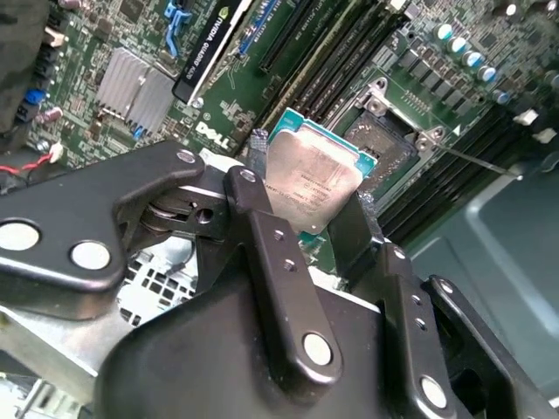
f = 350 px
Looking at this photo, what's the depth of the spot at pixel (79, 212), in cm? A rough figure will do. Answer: 7
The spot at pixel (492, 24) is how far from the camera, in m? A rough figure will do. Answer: 0.21
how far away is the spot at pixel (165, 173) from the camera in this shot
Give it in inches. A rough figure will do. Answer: 4
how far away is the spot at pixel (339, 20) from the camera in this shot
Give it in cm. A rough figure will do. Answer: 21
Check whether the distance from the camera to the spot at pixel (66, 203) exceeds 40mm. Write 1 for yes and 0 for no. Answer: 1
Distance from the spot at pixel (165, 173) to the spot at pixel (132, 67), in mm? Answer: 165
